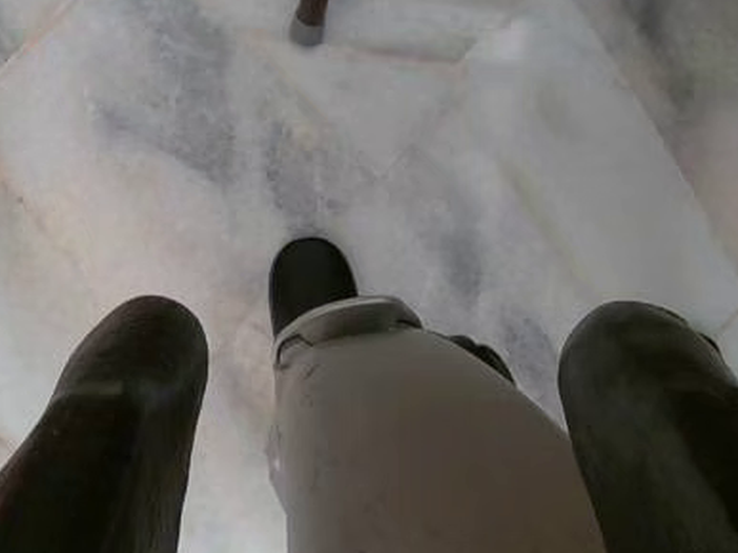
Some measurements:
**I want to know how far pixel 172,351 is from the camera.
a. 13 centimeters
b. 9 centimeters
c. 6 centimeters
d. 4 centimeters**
b

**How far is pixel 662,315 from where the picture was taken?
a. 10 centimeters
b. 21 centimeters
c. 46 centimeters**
a

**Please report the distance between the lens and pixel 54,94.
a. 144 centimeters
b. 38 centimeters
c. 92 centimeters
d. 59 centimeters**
d

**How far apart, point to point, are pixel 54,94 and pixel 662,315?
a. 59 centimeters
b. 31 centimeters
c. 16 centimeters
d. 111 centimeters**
a

